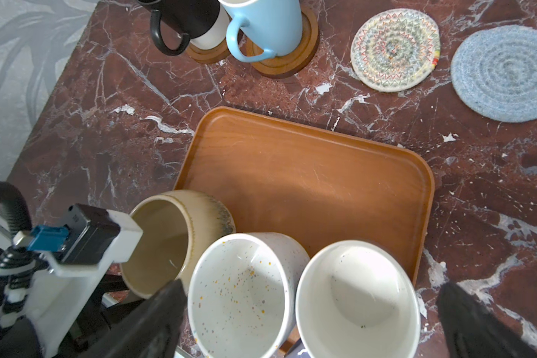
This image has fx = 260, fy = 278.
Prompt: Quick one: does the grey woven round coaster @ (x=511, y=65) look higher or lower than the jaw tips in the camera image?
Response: Higher

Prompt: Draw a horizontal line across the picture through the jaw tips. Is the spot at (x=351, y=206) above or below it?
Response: Above

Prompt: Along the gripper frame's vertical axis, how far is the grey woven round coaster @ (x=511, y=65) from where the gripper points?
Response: Up 38 mm

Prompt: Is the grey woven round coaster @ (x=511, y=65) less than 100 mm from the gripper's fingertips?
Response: No

